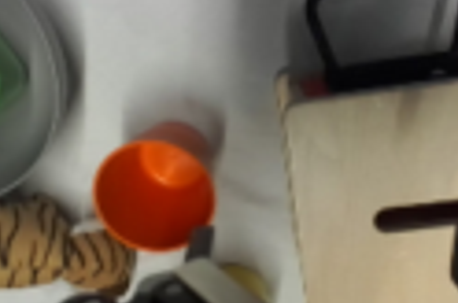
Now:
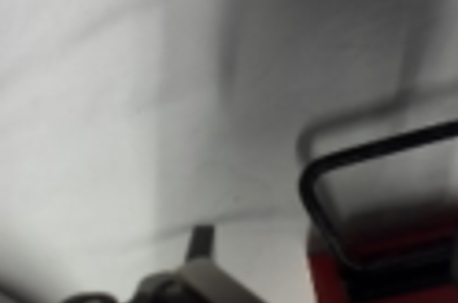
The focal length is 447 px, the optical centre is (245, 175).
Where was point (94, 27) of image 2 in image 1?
out of view
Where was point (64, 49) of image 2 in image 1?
out of view
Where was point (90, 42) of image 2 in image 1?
out of view
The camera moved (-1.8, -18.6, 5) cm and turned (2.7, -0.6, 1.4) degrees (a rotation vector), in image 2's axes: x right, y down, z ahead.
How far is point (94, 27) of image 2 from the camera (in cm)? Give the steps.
Match in image 1: out of view, so can't triangulate
Depth ~ 23.0 cm
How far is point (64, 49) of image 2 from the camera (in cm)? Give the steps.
Match in image 1: out of view, so can't triangulate
Depth ~ 23.4 cm
